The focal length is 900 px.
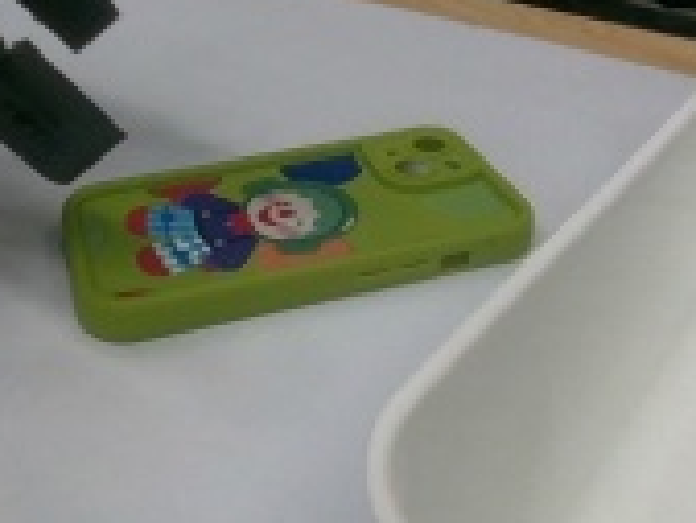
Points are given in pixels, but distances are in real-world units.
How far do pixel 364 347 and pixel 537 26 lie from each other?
32.4cm

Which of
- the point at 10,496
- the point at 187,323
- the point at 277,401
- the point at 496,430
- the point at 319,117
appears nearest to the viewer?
the point at 496,430

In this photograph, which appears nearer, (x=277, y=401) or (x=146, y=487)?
(x=146, y=487)

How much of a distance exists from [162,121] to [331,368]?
0.557 feet

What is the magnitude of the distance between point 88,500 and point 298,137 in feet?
0.63

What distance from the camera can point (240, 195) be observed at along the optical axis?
1.019 ft

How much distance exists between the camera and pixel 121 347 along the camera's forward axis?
262mm

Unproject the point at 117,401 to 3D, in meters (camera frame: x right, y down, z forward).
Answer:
(-0.064, 0.038, 0.244)

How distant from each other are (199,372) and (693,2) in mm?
2135

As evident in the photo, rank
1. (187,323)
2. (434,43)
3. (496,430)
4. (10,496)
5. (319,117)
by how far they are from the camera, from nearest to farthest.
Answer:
1. (496,430)
2. (10,496)
3. (187,323)
4. (319,117)
5. (434,43)

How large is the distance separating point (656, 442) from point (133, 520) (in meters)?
0.13

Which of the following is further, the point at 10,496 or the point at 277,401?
the point at 277,401

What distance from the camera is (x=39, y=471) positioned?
0.22 meters

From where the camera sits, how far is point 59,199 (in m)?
0.33

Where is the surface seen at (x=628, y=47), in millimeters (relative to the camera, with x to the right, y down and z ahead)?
(153, -118, 501)

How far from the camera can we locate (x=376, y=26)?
18.46 inches

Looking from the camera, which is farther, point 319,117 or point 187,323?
point 319,117

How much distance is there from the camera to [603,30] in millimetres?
522

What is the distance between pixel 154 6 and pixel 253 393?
1.043 ft

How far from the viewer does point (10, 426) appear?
0.772ft

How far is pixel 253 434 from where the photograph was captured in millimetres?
236

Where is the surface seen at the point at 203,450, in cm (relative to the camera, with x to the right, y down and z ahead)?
(-3.7, 4.9, 23.1)

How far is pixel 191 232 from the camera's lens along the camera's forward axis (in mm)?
293
